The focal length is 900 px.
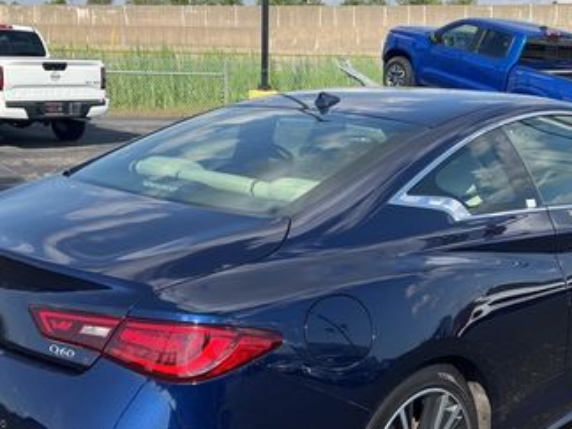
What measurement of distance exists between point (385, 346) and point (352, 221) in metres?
0.43

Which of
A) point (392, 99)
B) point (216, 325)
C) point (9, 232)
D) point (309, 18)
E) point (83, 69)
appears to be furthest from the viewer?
point (309, 18)

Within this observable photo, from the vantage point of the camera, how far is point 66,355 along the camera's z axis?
7.74 feet

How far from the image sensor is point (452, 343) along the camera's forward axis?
2.81m

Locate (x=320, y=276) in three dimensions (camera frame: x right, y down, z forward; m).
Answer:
(0.10, 0.18, 2.57)

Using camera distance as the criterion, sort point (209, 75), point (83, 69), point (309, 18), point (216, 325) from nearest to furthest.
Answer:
point (216, 325), point (83, 69), point (209, 75), point (309, 18)

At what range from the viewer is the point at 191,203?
304 cm

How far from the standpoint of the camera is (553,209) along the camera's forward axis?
3.45m

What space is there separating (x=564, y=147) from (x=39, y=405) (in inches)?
96.4

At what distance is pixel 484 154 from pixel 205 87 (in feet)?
58.1

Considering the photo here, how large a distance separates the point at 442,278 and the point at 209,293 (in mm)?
839

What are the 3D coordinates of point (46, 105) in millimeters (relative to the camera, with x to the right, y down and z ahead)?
(-3434, -1569, 13103)

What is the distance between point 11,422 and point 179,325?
56 centimetres

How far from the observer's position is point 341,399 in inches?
98.0

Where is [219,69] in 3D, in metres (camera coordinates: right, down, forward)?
(-1.53, -3.35, 21.03)

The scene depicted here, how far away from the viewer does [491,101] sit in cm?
372

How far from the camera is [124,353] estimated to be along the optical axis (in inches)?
90.4

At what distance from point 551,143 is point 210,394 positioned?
2.10 metres

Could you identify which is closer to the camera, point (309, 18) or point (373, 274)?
point (373, 274)

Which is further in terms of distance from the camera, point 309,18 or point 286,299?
point 309,18

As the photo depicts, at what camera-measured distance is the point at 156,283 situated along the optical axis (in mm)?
2400

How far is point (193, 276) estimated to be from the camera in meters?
2.44

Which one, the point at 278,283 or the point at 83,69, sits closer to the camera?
the point at 278,283
